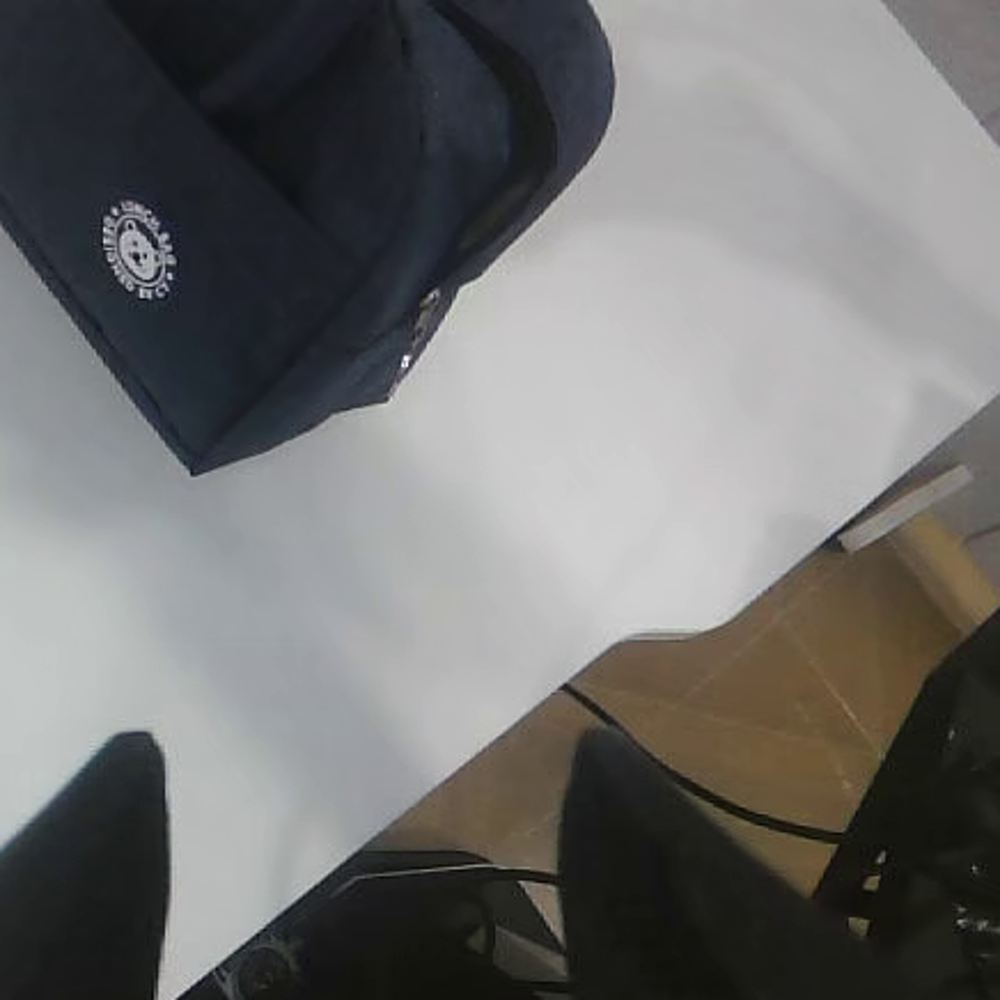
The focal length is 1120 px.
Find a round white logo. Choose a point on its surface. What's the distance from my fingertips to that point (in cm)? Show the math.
Where the fingertips would meet: at (372, 846), depth ~ 12.0 cm
Round white logo: at (143, 251), depth ~ 42.7 cm
Ahead = object depth - fingertip depth = 42.7 - 12.0 = 30.7 cm
Right of the fingertips ~ -8.0 cm
Down from the fingertips ~ -13.4 cm
Straight-line distance = sqrt(ahead**2 + right**2 + down**2) = sqrt(30.7**2 + (-8.0)**2 + (-13.4)**2) = 34.4 cm
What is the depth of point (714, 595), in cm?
54.5
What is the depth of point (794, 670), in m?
1.475
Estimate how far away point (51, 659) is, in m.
0.427
